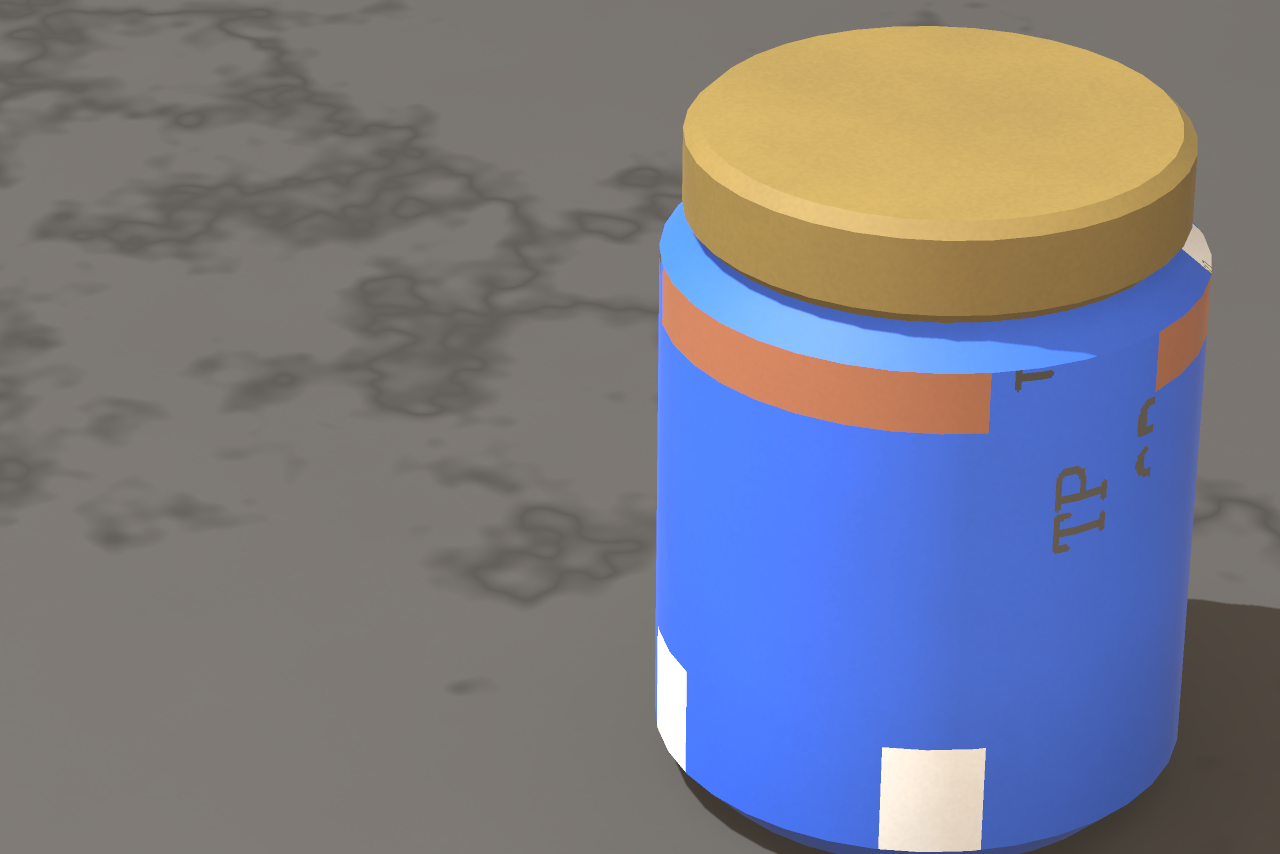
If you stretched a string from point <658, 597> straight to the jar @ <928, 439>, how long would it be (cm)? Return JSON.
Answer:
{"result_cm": 6.6}
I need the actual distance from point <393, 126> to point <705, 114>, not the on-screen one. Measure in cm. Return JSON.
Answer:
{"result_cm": 25.5}
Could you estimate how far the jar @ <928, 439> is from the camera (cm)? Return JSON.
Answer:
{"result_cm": 59.6}
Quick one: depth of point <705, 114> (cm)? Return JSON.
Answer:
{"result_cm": 61.7}
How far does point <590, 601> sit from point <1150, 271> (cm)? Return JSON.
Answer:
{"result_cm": 13.4}
